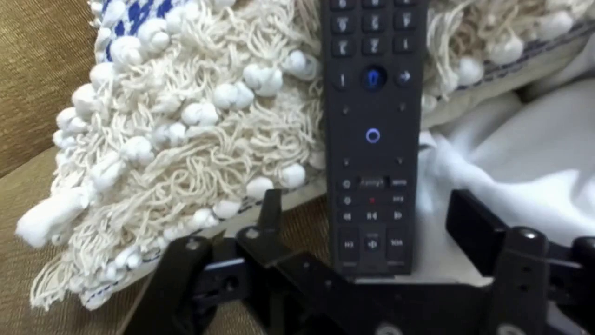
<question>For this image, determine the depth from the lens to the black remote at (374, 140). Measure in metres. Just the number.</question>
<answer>0.153</answer>
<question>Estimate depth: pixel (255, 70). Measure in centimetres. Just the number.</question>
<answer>16.4</answer>
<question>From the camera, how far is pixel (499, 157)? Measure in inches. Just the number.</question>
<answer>6.5</answer>
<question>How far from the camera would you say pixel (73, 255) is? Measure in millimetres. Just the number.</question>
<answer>196</answer>
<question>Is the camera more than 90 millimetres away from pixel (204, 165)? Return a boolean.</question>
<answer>True</answer>
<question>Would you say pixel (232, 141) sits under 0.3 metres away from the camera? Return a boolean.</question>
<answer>True</answer>
